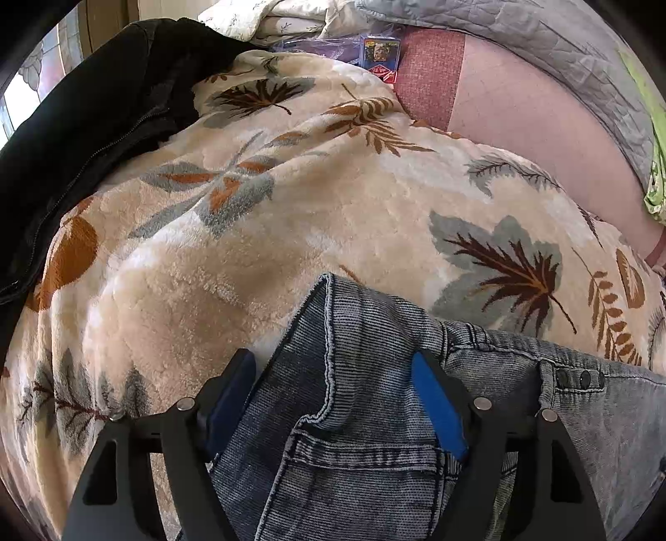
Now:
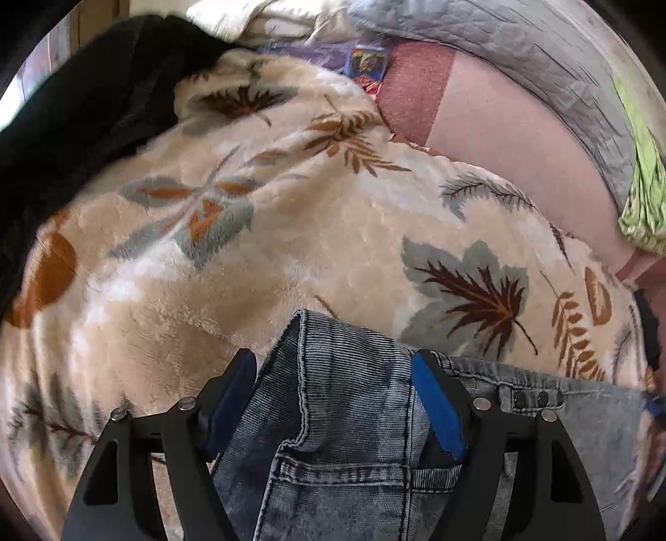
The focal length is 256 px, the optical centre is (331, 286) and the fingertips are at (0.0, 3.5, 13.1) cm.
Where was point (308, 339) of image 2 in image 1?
[335, 303]
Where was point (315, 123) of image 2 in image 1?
[334, 108]
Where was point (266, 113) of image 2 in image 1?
[285, 104]
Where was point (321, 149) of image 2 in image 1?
[341, 132]
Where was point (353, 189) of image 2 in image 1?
[376, 167]
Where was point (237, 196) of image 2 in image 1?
[258, 173]
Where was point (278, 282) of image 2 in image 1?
[300, 251]
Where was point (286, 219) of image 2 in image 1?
[308, 192]
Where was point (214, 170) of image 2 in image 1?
[236, 155]
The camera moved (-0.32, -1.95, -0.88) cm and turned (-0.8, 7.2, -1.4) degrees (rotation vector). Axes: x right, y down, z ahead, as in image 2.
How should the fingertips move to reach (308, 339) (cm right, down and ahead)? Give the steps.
In image 1: (335, 303)
Lens distortion: small
With the camera's turn undone = (335, 303) rotated by (0.8, -7.2, 1.4) degrees = (302, 299)
Disparity in y = 299 - 339 = -40 px
Pixels from centre = 299 - 286 = 13 px
Depth = (focal length × move down - pixels from centre × move ahead) / disparity = (256 × (-1.95) - 13 × (-0.88)) / (-40) = (-499.2 - (-11.44)) / (-40) = -487.76 / (-40) = 12.2 cm
Right of the camera = (x - centre x) × depth / focal length = (308 - 331) × 12.2 / 256 = -1.1 cm
Down from the camera = (y - centre y) × depth / focal length = (339 - 286) × 12.2 / 256 = 2.5 cm
From the fingertips = (right, down, depth) - fingertips = (-1.1, 2.5, 12.2) - (0.0, 3.5, 13.1) = (-1.1, -1.0, -0.9) cm
Between the fingers? maybe
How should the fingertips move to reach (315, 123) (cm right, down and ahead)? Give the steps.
In image 1: (334, 108)
Lens distortion: too large to triangulate
Estimated depth ≈ 22.3 cm
Right of the camera ≈ -1.7 cm
Down from the camera ≈ -16.6 cm
From the fingertips = (right, down, depth) - fingertips = (-1.7, -16.6, 22.3) - (0.0, 3.5, 13.1) = (-1.7, -20.1, 9.2) cm
Between the fingers? no
